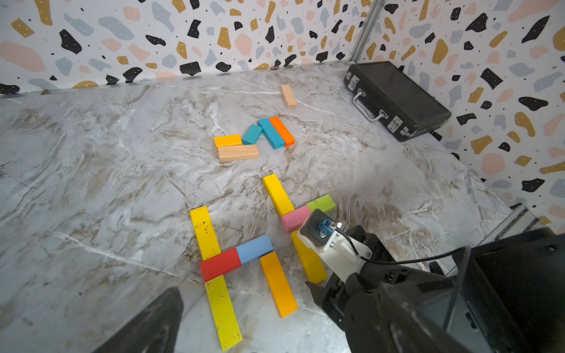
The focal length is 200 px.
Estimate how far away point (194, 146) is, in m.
0.449
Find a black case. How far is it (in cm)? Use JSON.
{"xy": [413, 114], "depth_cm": 56.3}
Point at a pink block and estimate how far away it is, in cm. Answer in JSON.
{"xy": [293, 219], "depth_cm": 38.3}
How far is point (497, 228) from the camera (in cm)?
49.3
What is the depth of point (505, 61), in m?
0.517
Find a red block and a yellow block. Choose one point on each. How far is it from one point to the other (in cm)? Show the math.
Red block: pixel (224, 262), depth ≈ 32.1 cm
Yellow block: pixel (216, 288), depth ≈ 30.1 cm
Offset in the image plane ≈ 3.0 cm
Depth offset = 32.1 - 30.1 = 2.0 cm
Distance = √(offset in the image plane² + depth offset²) = √(3.0² + 2.0²) = 3.6 cm
